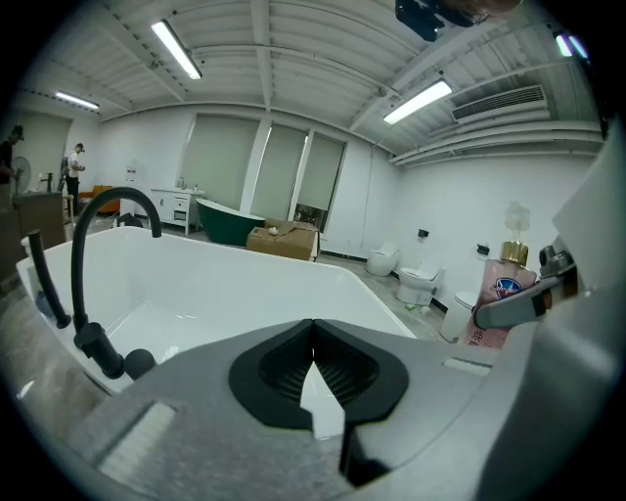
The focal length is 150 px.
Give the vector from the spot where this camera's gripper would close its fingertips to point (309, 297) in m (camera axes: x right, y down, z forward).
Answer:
(-0.020, 0.225, 0.683)

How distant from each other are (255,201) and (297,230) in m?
1.79

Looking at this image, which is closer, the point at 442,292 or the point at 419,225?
the point at 442,292

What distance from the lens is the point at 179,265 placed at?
2.003 feet

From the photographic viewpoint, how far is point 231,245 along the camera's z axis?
2.43 m

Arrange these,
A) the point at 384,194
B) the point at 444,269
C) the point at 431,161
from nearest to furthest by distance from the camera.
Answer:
the point at 444,269 < the point at 431,161 < the point at 384,194

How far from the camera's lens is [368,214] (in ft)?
10.80

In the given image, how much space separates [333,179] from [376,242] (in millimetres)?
1821

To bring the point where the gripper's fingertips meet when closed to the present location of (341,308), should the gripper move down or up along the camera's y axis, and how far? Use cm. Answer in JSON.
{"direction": "down", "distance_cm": 26.2}

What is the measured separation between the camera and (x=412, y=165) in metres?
2.78

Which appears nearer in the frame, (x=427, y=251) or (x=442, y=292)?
(x=442, y=292)

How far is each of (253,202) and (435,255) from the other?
11.892 ft

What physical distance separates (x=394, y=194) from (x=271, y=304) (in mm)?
3736

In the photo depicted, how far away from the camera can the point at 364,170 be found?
119.09 inches

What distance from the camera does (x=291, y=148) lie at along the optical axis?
276.0cm

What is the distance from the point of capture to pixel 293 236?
165.8cm

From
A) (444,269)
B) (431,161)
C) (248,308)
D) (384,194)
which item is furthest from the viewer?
(384,194)

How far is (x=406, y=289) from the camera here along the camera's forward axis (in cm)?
184.1

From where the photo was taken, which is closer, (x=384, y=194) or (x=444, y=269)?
(x=444, y=269)

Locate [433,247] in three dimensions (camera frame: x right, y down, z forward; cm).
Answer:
(216.0, -1.1, 218.8)

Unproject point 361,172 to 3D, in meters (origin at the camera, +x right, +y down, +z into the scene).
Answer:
(1.114, -1.689, 3.027)

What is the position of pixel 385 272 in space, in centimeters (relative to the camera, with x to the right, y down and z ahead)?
(148.2, 49.8, 276.0)

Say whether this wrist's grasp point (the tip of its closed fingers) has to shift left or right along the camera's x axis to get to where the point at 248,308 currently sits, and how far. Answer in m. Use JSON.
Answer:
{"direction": "left", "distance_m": 0.338}

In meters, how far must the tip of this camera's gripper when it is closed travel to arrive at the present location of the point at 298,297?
0.71

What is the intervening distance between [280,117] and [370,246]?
352.7 cm

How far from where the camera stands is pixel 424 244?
237.3cm

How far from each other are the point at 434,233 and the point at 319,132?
302.3 centimetres
